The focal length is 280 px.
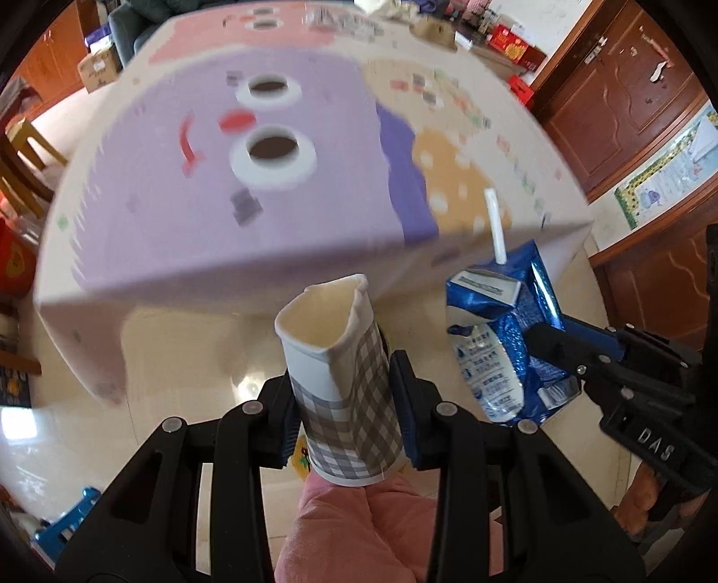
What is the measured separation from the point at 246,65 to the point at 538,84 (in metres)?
2.124

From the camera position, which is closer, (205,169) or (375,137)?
(205,169)

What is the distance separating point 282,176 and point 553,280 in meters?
0.464

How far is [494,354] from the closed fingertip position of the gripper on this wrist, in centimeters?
12.4

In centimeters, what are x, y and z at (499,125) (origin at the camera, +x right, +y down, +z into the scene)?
(20.4, -21.9, 29.9)

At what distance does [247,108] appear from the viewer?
0.216 metres

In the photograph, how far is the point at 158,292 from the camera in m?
0.167

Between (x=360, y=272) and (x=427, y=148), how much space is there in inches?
5.45

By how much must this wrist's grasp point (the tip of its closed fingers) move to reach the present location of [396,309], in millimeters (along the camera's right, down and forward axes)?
(142, 51, 761)

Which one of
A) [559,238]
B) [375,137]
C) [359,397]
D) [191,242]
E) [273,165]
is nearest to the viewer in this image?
[359,397]

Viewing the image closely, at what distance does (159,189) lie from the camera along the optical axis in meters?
0.173

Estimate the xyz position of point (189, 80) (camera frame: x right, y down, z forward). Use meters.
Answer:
(-0.199, -0.247, 0.223)

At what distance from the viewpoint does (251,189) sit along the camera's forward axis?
18.8 cm

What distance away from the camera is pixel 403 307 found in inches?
35.31

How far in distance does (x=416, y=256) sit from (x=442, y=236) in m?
0.033

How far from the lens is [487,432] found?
69 millimetres

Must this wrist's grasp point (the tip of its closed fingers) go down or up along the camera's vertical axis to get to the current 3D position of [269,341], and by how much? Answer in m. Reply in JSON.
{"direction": "down", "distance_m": 0.141}

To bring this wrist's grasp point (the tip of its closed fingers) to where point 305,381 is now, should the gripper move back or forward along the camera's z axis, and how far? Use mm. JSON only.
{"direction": "back", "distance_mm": 47}

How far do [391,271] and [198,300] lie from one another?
0.172 metres

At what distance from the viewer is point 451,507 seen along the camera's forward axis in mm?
42

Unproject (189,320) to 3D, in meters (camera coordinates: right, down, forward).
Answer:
(-0.508, 0.117, 0.748)

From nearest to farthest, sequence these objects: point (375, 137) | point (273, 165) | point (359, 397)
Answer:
point (359, 397) → point (273, 165) → point (375, 137)

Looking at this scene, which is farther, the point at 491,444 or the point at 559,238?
the point at 559,238

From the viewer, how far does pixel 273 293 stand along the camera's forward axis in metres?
0.226

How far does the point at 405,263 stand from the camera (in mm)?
242

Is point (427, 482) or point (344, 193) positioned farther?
point (427, 482)

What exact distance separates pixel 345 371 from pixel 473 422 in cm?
4.3
